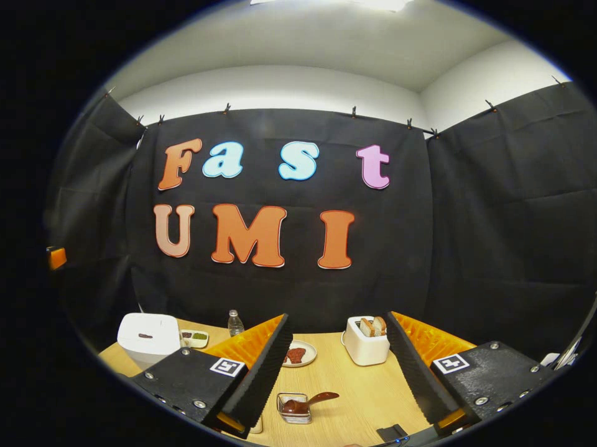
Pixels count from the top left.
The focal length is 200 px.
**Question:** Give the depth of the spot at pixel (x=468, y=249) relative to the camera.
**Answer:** 0.635 m

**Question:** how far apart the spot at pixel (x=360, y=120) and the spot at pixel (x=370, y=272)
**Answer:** 0.980 m

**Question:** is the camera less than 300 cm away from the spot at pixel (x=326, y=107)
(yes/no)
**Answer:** yes

